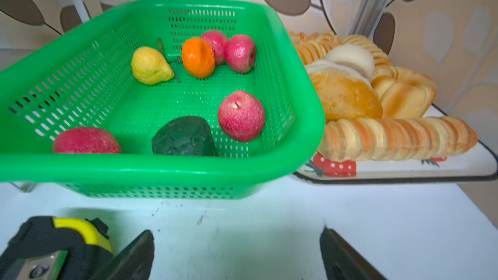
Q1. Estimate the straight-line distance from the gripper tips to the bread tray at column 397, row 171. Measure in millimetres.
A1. 218 mm.

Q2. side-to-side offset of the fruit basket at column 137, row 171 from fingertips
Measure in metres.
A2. Left: 0.053 m.

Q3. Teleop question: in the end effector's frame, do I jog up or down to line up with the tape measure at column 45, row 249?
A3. Down.

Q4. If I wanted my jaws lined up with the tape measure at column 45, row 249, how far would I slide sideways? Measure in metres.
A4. Left: 0.132 m.

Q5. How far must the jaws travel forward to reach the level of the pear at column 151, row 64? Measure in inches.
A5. 9.7 in.

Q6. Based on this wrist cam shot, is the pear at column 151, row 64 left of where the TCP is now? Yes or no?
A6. Yes.

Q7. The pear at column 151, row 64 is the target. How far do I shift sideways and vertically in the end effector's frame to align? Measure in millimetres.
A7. Left: 132 mm and up: 47 mm.

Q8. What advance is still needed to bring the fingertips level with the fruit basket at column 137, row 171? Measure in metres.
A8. 0.020 m.

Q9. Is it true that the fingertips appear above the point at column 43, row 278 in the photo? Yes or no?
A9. Yes.

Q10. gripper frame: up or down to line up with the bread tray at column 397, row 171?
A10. Down.

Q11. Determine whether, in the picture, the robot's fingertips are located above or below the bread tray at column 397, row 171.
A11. Below.

